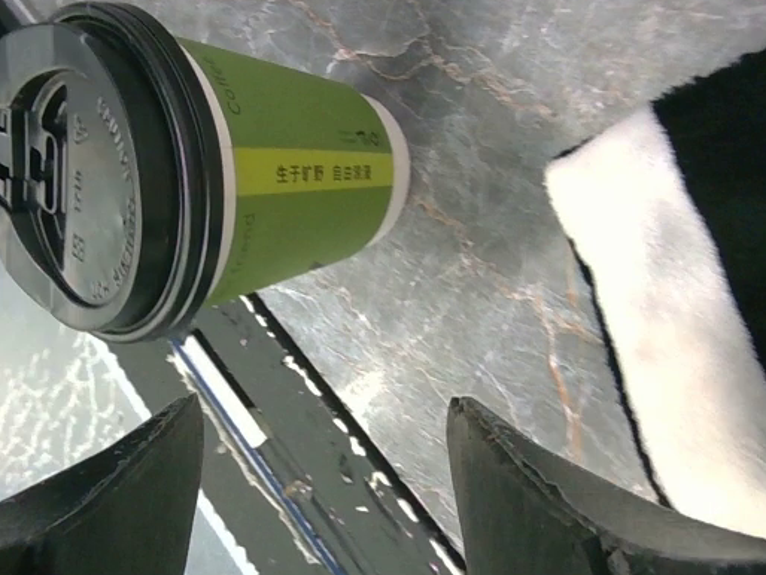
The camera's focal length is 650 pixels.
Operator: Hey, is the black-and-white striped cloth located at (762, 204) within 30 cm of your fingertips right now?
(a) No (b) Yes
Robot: b
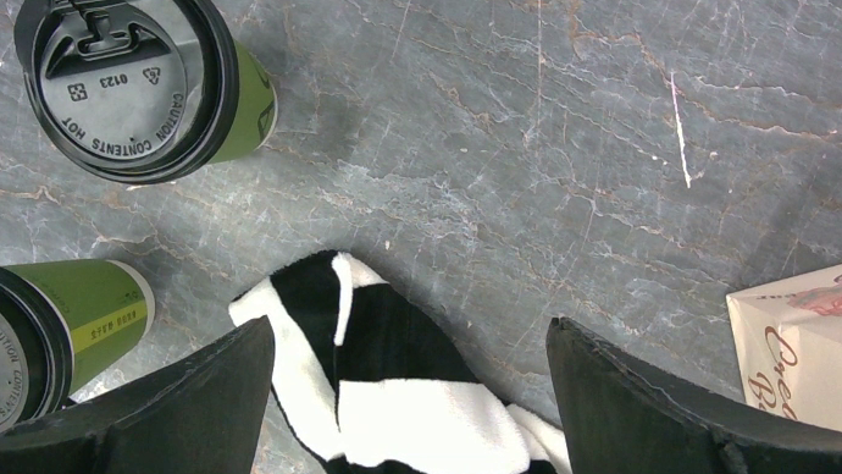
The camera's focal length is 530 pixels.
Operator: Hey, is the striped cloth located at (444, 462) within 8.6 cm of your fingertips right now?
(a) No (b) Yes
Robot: a
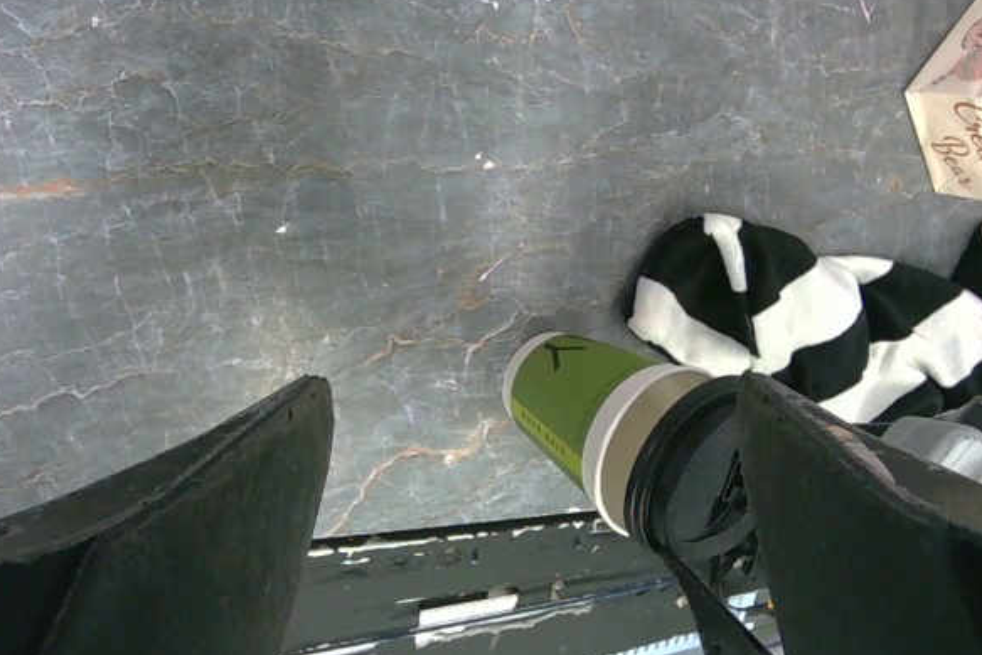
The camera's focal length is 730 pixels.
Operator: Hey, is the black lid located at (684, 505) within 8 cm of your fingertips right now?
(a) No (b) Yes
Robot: a
